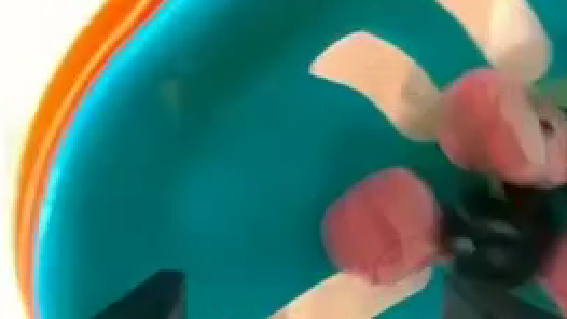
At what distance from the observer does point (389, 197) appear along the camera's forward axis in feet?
0.462

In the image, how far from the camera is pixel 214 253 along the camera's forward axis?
0.129 m

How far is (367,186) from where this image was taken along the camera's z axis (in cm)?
14.1

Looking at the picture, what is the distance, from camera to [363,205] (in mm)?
141

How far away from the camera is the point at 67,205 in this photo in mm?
101

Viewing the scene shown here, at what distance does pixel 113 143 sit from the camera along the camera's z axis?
0.101 meters

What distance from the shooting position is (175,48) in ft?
0.320

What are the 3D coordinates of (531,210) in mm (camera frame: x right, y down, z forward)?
(48, 10, 138)

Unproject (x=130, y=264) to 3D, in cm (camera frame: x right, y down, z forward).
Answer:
(-2.5, 1.7, 11.4)

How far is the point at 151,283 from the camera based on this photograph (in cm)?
9.9

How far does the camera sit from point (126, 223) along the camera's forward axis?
110 mm
